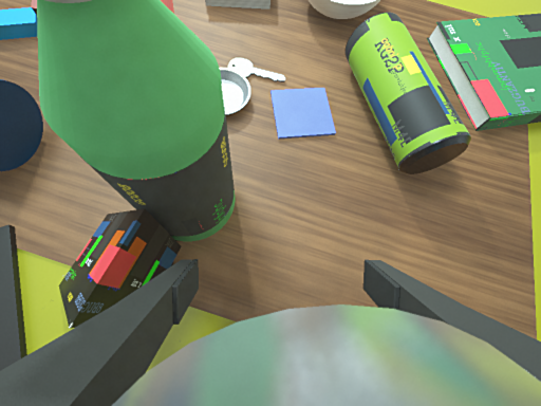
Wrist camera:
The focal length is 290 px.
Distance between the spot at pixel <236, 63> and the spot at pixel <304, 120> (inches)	3.5 inches
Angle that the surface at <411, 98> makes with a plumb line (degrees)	58°
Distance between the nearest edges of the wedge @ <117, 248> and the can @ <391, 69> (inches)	7.0 inches
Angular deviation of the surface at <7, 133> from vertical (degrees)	0°
